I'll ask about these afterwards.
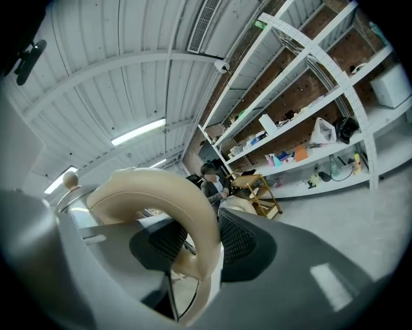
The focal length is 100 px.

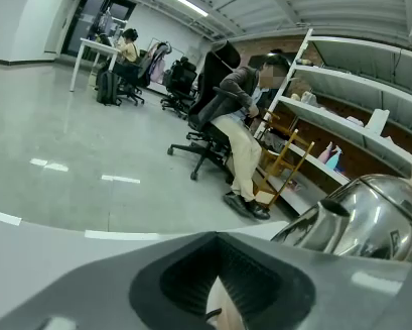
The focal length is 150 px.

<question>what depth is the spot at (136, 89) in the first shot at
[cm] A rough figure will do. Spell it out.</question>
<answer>One hundred twenty centimetres.</answer>
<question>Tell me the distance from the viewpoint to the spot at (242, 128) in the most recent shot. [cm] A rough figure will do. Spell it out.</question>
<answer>One hundred nine centimetres.</answer>
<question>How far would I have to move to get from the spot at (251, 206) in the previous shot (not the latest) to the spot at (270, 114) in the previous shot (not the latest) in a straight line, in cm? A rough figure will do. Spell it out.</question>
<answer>One hundred forty-two centimetres.</answer>
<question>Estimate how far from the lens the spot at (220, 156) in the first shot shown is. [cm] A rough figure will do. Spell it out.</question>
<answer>One hundred eighty-seven centimetres.</answer>
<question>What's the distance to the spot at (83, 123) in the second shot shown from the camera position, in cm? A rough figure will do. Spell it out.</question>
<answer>One hundred fourteen centimetres.</answer>
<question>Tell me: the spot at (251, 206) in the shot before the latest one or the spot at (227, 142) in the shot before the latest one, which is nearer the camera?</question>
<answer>The spot at (251, 206) in the shot before the latest one.</answer>
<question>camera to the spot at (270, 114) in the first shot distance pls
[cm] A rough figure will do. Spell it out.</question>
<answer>One hundred twenty-nine centimetres.</answer>
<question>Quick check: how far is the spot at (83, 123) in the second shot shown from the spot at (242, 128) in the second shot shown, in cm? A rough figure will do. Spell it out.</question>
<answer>One hundred thirty-seven centimetres.</answer>
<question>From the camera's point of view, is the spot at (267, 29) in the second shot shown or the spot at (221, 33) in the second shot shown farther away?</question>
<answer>The spot at (221, 33) in the second shot shown.</answer>
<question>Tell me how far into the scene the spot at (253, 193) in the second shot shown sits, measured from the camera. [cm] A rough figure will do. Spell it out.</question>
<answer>One hundred five centimetres.</answer>
